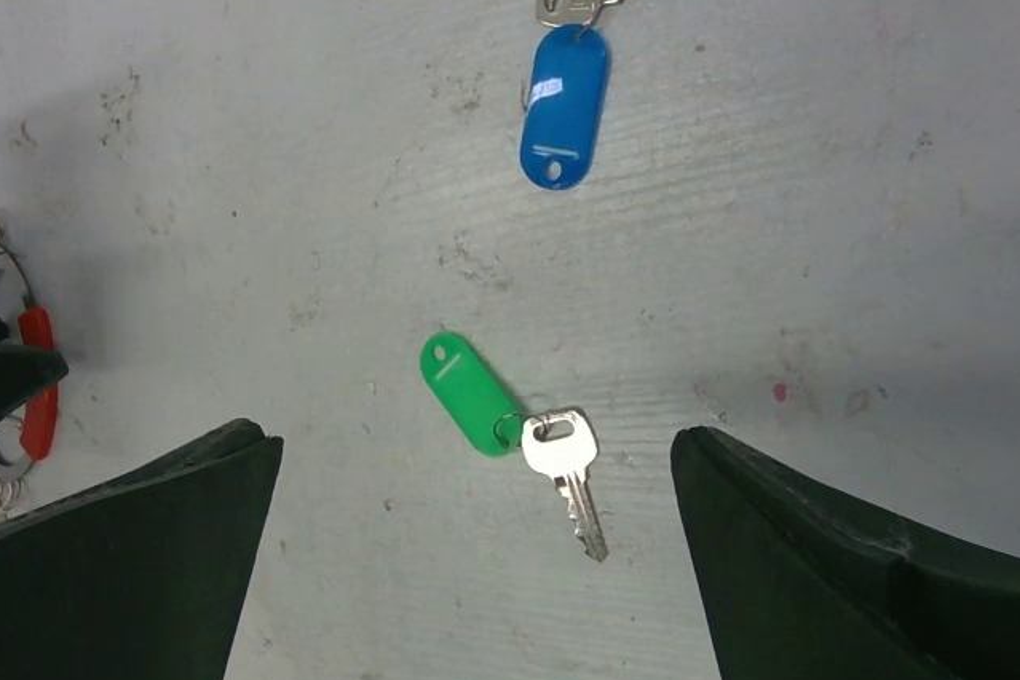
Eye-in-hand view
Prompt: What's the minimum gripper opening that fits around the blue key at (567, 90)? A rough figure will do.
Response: approx. 0.02 m

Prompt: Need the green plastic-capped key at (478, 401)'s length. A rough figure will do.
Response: approx. 0.05 m

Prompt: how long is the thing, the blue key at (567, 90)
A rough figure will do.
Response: approx. 0.05 m

